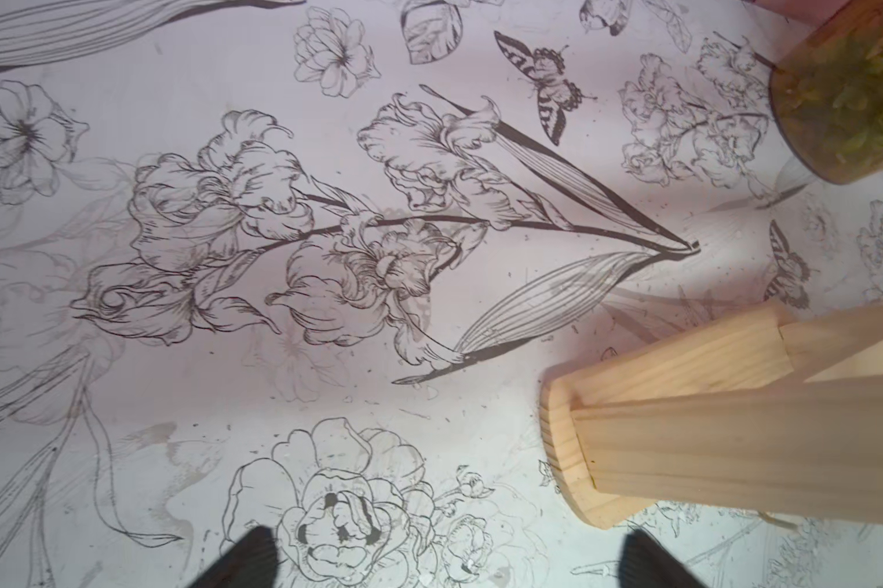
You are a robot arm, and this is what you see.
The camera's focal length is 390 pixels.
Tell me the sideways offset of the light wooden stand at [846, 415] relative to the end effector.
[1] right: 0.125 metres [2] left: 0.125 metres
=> 1
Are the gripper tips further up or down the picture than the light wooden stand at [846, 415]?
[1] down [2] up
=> 1
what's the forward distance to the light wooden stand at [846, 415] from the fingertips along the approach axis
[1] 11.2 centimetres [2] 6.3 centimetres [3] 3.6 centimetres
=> 3
